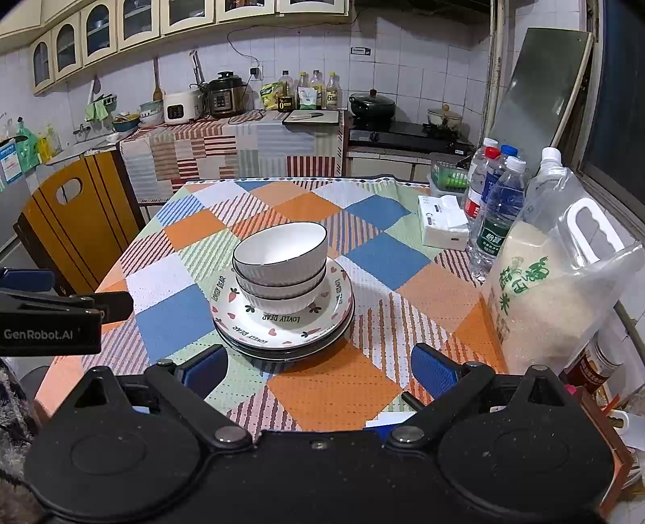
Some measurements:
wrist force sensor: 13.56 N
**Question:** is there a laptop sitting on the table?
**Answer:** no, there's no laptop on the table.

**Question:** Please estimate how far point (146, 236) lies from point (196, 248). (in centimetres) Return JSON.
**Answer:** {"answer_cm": 15.6}

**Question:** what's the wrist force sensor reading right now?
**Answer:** the wrist force sensor reads 13.56 N.

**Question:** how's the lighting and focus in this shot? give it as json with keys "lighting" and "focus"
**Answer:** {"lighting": "bright and fairly even", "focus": "mostly sharp"}

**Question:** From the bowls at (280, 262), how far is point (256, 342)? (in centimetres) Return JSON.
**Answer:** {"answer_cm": 9.9}

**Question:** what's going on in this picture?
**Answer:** a robot's black gripper arms reach toward a kitchen table with a colourful patchwork-style tablecloth, where bowls and plates are stacked in the middle and bottles and a plastic bag sit on the right.

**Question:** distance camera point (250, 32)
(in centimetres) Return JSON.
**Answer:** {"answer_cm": 135.0}

